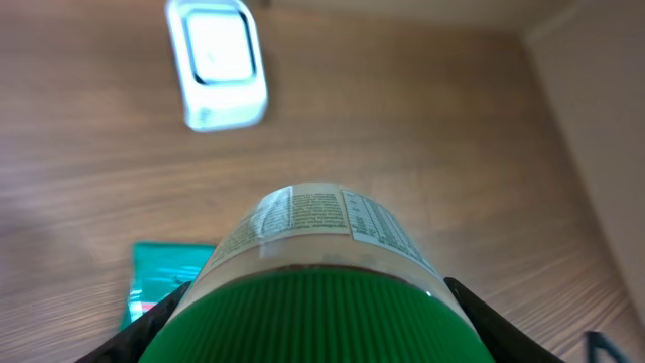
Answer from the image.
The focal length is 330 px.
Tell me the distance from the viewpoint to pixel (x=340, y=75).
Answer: 51.5cm
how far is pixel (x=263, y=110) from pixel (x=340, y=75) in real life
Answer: 14.8cm
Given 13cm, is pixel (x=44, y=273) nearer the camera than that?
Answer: no
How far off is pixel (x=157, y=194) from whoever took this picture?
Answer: 35.8cm
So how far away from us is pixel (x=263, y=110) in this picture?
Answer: 44.2cm
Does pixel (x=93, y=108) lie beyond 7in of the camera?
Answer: yes
